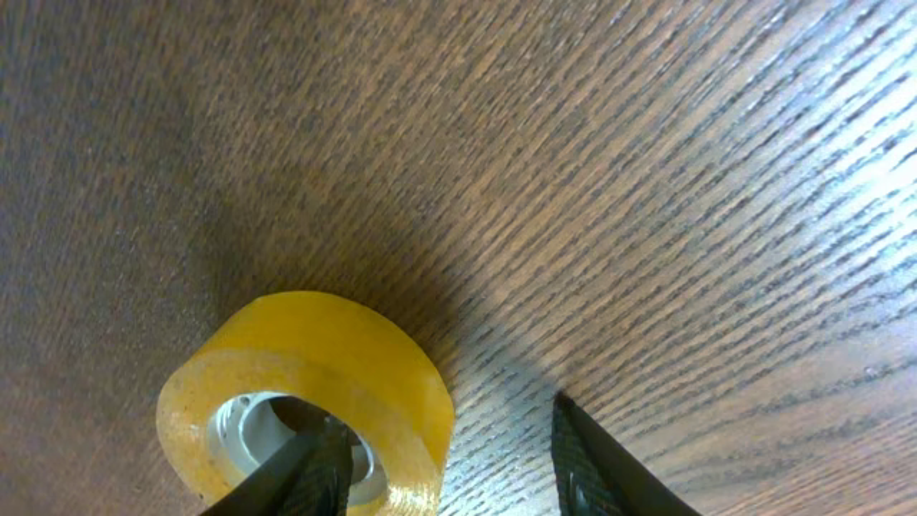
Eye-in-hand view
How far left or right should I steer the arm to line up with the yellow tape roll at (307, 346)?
24 millimetres to the left.
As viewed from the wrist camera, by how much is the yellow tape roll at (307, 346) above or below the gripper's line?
25 millimetres up.
